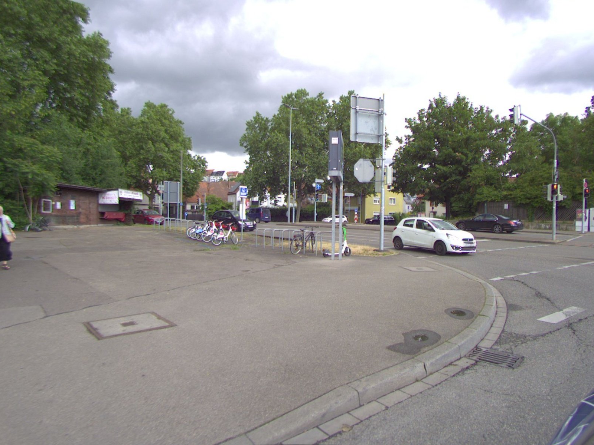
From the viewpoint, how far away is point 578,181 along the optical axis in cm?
3029

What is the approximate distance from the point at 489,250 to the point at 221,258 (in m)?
11.7

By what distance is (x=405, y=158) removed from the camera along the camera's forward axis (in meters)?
45.6

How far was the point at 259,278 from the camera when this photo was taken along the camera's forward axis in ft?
28.0

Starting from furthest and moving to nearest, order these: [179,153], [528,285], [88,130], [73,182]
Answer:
[179,153] → [88,130] → [73,182] → [528,285]

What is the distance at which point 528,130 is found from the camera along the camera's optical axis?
122 ft

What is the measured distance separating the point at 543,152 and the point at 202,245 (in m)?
41.7

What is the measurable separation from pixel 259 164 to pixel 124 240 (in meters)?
40.8

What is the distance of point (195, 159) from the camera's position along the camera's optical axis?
6602cm

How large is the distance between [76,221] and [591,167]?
136 feet

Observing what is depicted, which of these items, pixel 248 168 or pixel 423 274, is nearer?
pixel 423 274

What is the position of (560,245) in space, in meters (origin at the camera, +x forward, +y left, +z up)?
(18.75, -13.38, -1.11)

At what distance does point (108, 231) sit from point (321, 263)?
17025 millimetres

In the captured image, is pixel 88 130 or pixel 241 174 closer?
pixel 88 130

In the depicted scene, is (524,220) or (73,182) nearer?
(73,182)

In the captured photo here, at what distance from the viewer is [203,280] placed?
821cm

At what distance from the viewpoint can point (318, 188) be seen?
178ft

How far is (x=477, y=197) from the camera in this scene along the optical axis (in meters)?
36.2

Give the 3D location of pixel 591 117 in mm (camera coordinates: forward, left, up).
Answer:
(29941, -24015, 8267)

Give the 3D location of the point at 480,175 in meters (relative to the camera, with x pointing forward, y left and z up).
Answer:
(36.08, -18.04, 4.44)

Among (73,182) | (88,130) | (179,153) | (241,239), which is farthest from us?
(179,153)

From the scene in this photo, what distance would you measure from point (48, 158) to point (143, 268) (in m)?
15.7

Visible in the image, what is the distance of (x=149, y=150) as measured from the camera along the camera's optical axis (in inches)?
2231
